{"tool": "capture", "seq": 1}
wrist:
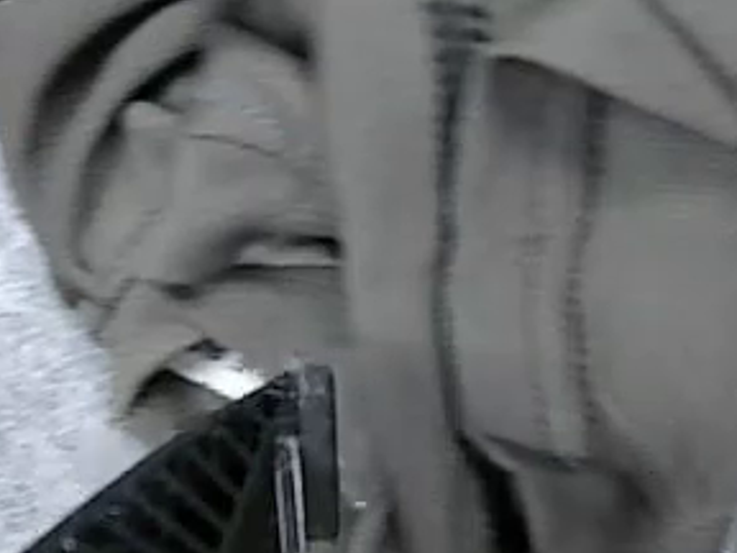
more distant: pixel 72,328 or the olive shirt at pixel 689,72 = pixel 72,328
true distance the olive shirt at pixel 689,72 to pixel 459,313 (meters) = 0.037
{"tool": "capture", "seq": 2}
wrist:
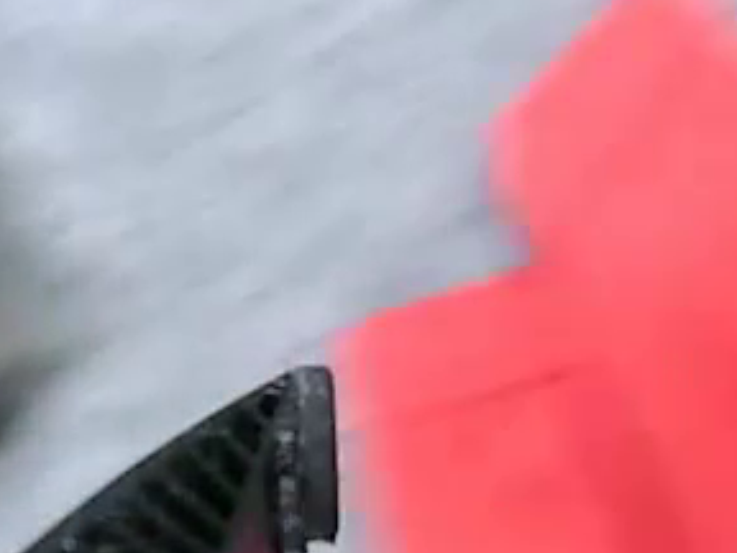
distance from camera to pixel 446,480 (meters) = 0.214
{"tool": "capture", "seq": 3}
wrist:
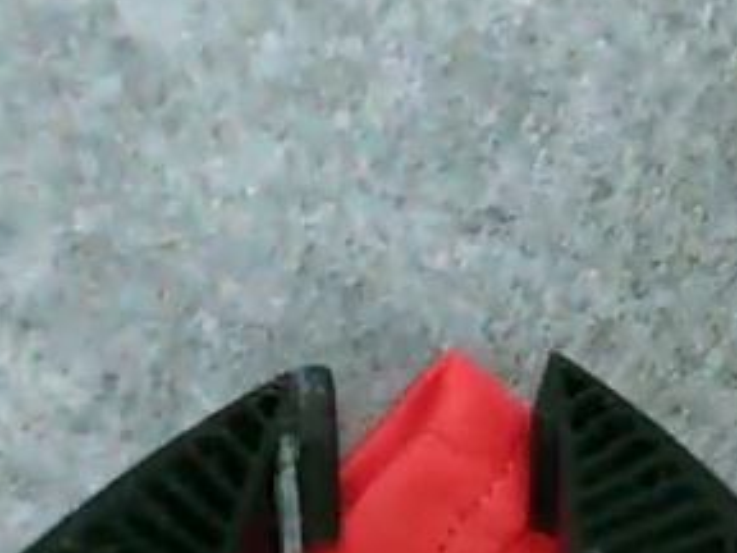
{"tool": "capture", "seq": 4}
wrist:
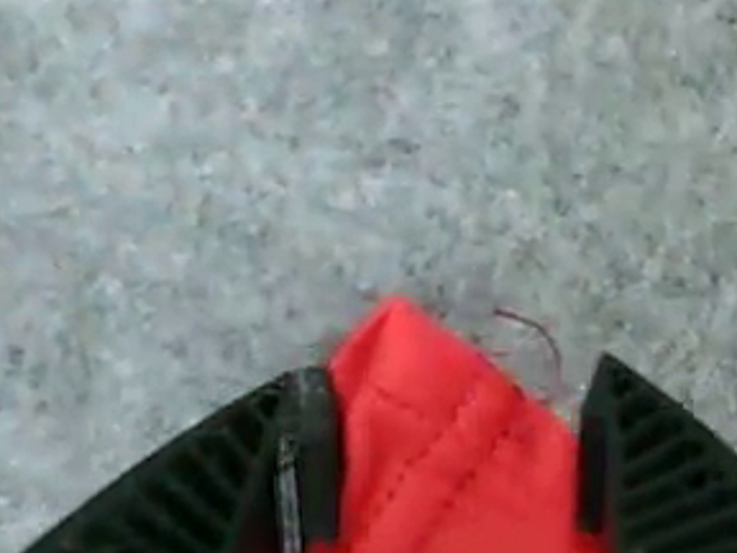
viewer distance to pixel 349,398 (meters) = 0.123
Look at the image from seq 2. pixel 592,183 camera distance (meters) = 0.230
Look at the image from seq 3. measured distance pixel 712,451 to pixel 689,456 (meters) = 0.031
